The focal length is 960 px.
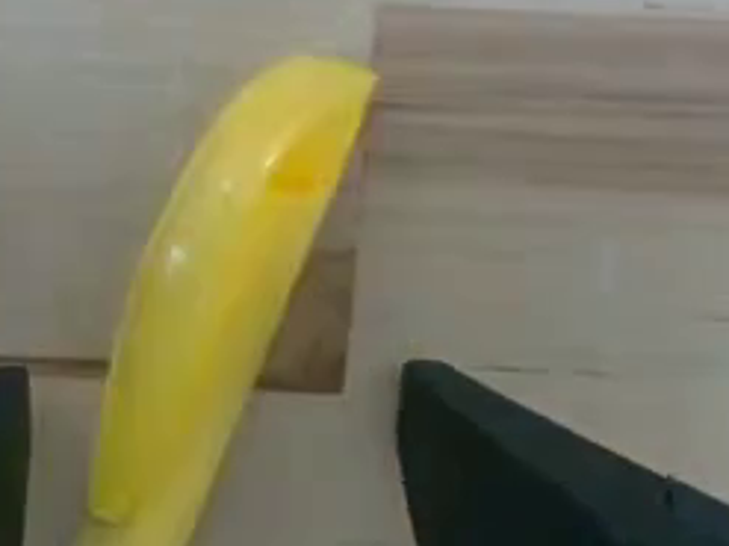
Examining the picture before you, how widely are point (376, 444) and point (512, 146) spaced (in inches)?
1.43

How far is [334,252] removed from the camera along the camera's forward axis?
107mm

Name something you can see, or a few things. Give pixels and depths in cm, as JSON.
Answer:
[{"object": "yellow pen", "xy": [196, 334], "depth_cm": 9.3}]

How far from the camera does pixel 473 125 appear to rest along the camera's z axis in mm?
106

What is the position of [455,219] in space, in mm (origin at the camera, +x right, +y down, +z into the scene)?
(9, -6, 108)

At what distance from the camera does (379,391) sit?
111 millimetres

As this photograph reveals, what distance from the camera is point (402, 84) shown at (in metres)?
0.10

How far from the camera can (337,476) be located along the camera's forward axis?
0.372ft

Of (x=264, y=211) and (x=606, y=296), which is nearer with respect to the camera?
(x=264, y=211)

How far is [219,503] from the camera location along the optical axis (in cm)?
11.2

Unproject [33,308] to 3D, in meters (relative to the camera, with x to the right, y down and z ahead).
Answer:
(-0.037, 0.004, 0.103)

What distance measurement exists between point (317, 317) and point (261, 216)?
0.02m

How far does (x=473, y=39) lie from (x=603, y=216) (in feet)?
0.08

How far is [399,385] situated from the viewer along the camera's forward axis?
0.11 metres

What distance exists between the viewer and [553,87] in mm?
106

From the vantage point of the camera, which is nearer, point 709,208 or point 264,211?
point 264,211

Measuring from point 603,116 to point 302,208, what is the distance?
0.115 ft

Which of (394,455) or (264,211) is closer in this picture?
(264,211)
